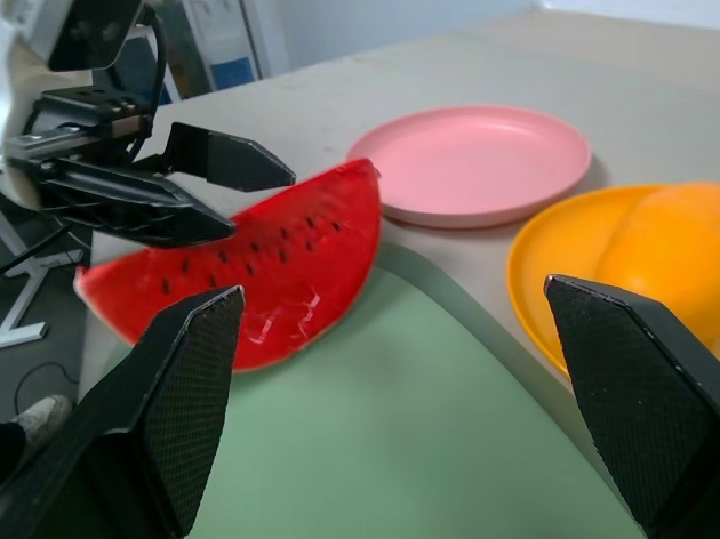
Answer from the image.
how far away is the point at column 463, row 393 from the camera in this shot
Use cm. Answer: 20.7cm
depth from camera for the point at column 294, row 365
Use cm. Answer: 23.4cm
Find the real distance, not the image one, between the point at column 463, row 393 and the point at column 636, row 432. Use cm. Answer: 13.9cm
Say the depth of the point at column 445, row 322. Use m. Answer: 0.242m
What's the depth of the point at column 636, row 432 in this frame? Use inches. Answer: 2.8in
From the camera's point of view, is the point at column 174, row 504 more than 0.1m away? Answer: no
